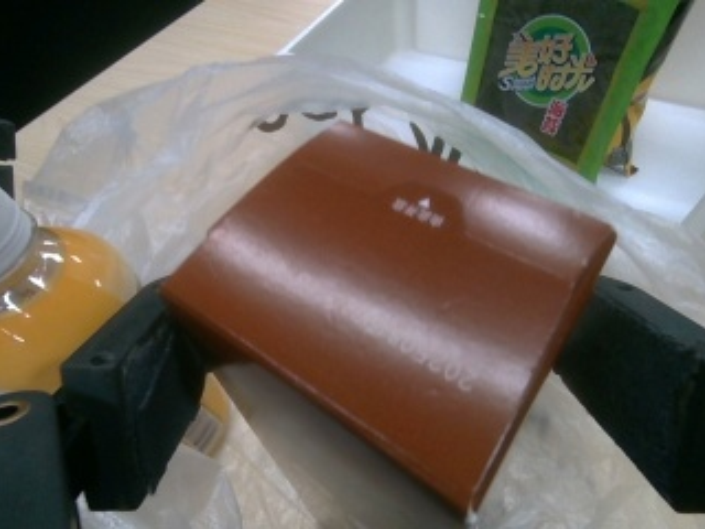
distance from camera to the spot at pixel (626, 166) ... 33 cm
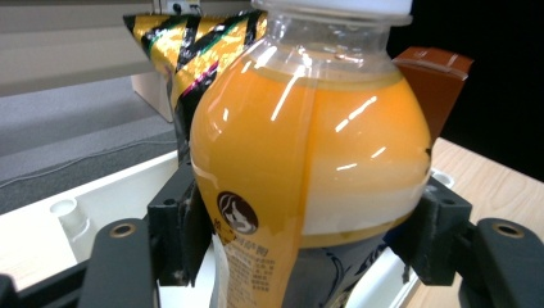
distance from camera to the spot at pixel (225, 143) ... 6 cm
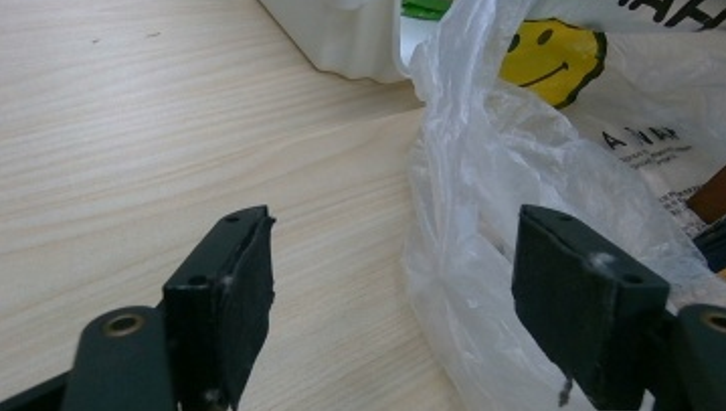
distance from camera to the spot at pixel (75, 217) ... 18 cm
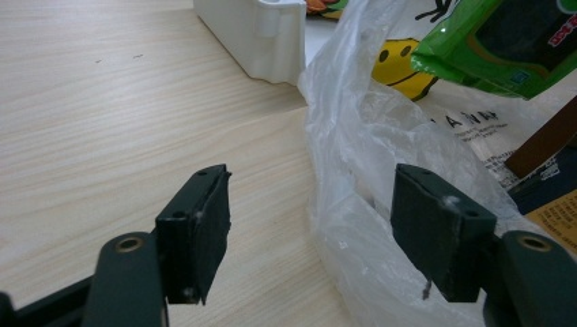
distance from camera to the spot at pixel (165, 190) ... 19 cm
